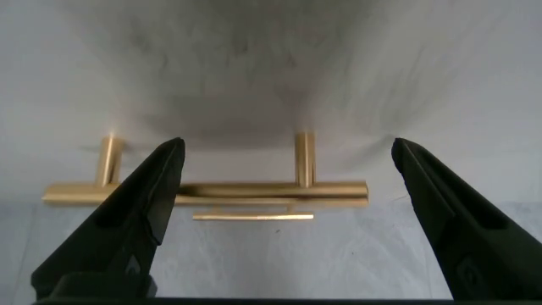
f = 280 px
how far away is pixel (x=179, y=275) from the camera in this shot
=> 18 in
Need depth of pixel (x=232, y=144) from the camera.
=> 6 in
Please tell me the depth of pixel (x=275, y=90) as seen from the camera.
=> 4 in
